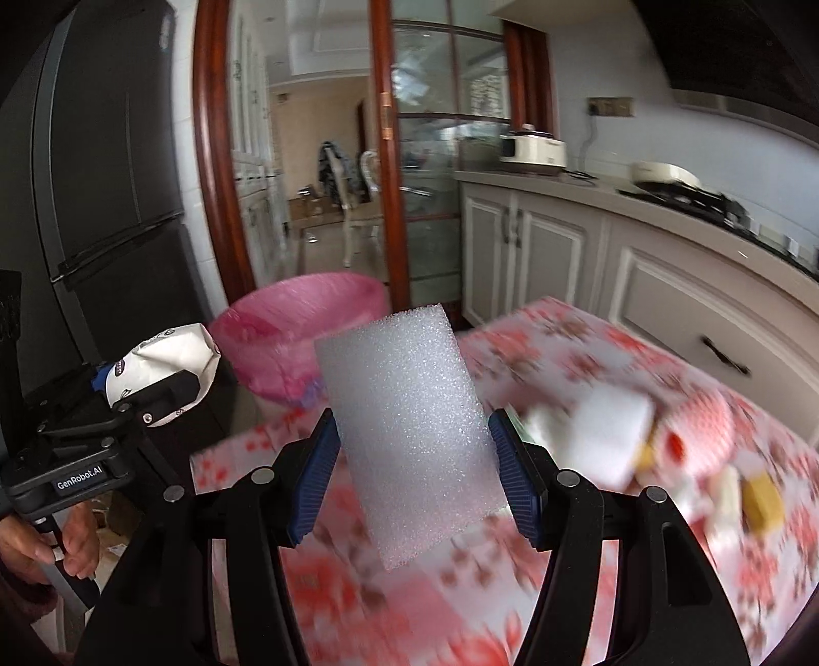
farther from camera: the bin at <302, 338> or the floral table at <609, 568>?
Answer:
bin
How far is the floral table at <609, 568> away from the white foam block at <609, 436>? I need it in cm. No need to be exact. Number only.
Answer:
11
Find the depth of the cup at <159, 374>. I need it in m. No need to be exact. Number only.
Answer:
0.13
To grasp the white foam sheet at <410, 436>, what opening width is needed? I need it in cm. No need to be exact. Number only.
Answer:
5
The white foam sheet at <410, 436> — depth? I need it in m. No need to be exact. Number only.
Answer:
0.11
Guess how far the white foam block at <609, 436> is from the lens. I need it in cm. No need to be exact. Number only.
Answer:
19
